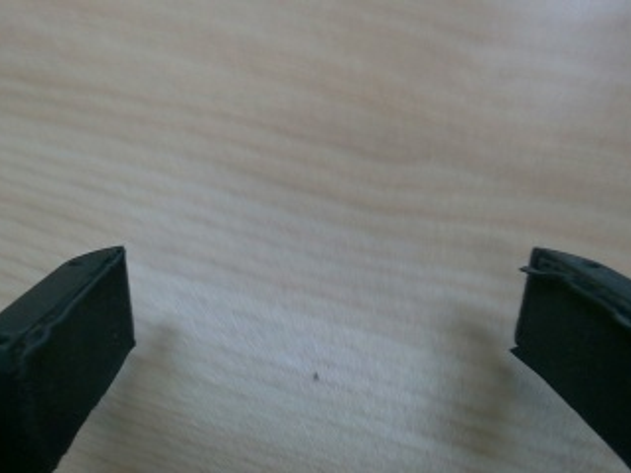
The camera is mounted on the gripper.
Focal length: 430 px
What's the camera's distance to the spot at pixel <324, 20>? Give it in cm. Leave out the unit.
16.3

Distance of the spot at pixel <553, 40> from the lens? Give it in cm. Leave out the unit.
16.6

Is the spot at pixel <401, 251> nearer than 30 centimetres to the camera or not? (Y/N)
Y

Nearer to camera: the spot at pixel <576, 81>, or the spot at pixel <442, 345>?
spot at pixel <442, 345>

Let me know the depth of the spot at pixel <267, 434>. Give it in cm. Leave out the unit.
9.5

From the camera, how far is the spot at pixel <574, 263>? Give it in cm. Leave out the unit.
8.0

Estimate the true distance between the spot at pixel <553, 40> and the spot at pixel <324, 20>. Give it in cm. Leave out the unit.
8.6

